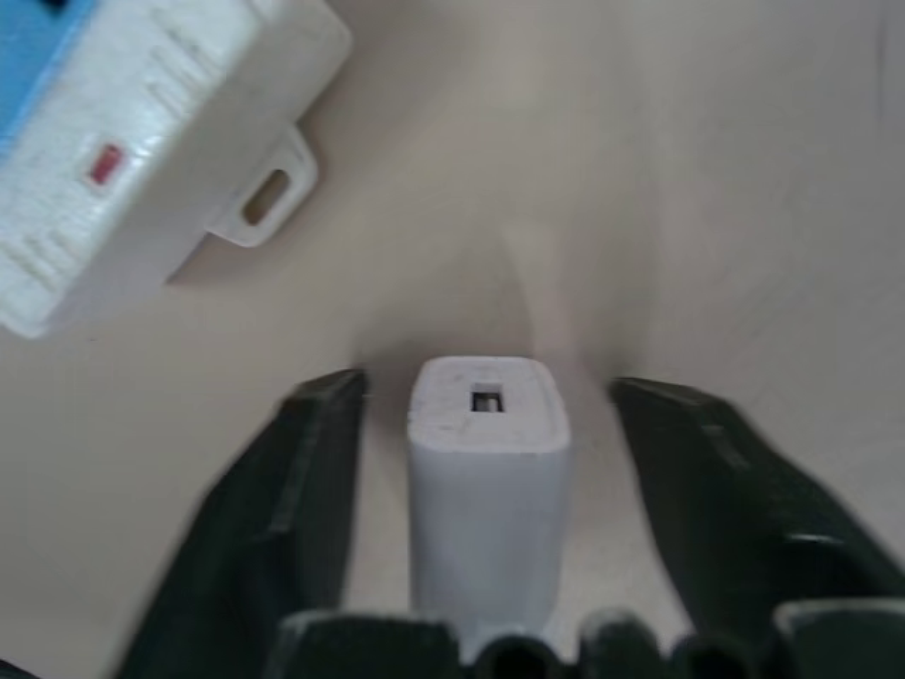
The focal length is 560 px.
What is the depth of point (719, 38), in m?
0.089
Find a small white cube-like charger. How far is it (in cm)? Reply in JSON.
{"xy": [488, 423], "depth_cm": 8.6}
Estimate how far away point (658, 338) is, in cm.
10.6
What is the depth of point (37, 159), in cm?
6.9
